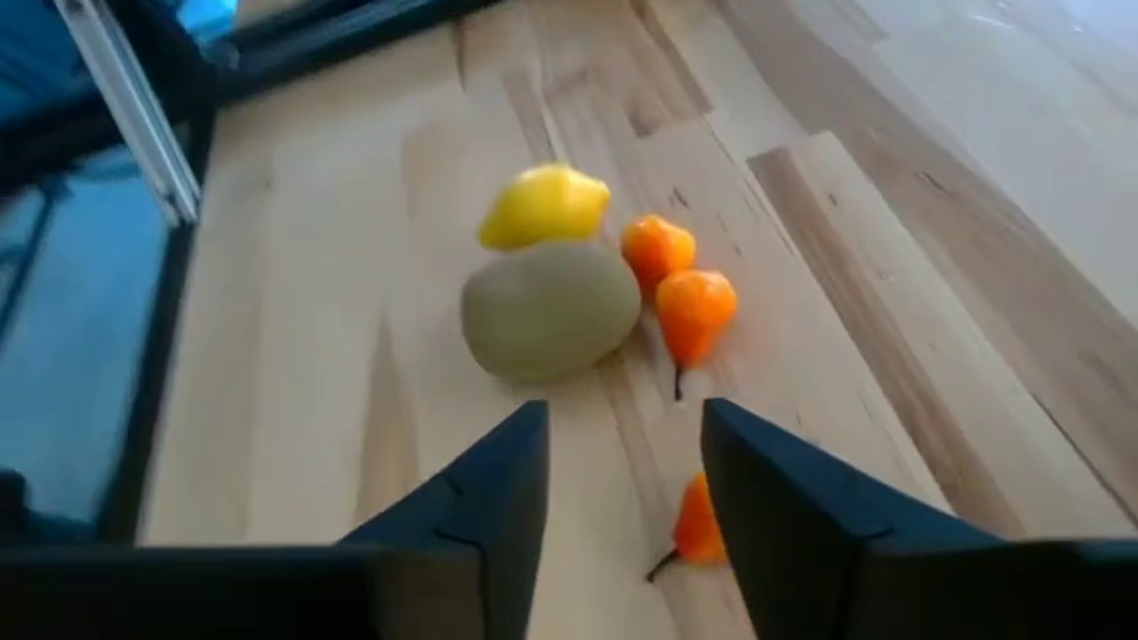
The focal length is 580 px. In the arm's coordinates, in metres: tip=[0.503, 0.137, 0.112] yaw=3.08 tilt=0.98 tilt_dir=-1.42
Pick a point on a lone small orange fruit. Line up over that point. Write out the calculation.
Lone small orange fruit: pixel (697, 518)
Spot straight below the gripper: (703, 537)
Offset right in the image: about 0.000 m
Offset up in the image: about 0.006 m
Image right, in the arm's axes = (cos(yaw), sin(yaw)) = (cos(3.08), sin(3.08)) = (-0.998, 0.062)
Image up, in the arm's axes = (-sin(yaw), cos(yaw)) = (-0.062, -0.998)
Move = offset right * image right + offset up * image up = 0.000 * (-0.998, 0.062) + 0.006 * (-0.062, -0.998) = (0.000, -0.006) m
Goal = tip + move = (0.503, 0.137) + (0.000, -0.006) = (0.503, 0.131) m
Distance to move = sqrt(0.000^2 + (-0.006)^2) = 0.006 m
Already lined up (within 0.02 m)? 0.006 < 0.02, so yes
